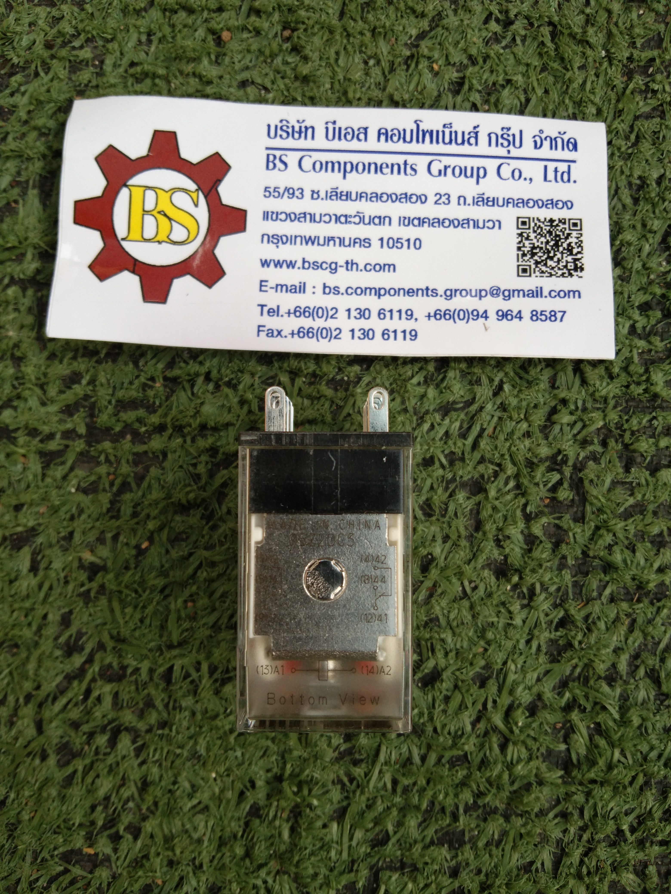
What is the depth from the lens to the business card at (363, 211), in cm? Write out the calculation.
Edges: (60, 215), (610, 244)
Physical span across the view ≈ 9.0 cm
Span in the image = √((610 - 60)² + (244 - 215)²) = 551 px
Focal length ≈ 780 px
Distance = focal length · physical span / span in the image = 780 · 9.0 / 551 = 12.7 cm
